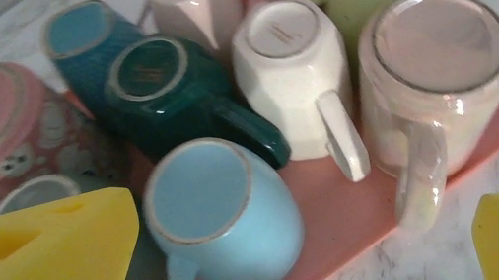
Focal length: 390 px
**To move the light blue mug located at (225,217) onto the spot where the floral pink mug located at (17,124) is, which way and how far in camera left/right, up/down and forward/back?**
Left 0.126 m, up 0.042 m and forward 0.033 m.

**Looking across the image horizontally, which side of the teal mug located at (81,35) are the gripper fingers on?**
Right.

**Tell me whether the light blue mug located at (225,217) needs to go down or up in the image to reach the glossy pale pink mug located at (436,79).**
Up.

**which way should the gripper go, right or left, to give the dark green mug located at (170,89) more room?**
Right.

